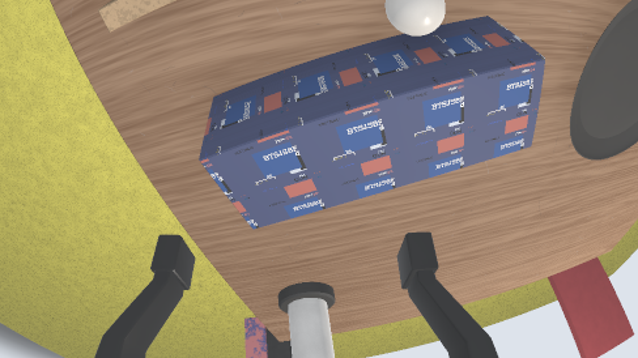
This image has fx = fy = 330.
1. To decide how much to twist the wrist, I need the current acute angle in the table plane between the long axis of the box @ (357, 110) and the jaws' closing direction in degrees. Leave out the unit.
17
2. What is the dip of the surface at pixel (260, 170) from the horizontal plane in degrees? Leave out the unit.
0
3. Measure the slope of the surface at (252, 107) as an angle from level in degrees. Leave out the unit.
90
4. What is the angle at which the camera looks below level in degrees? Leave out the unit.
44
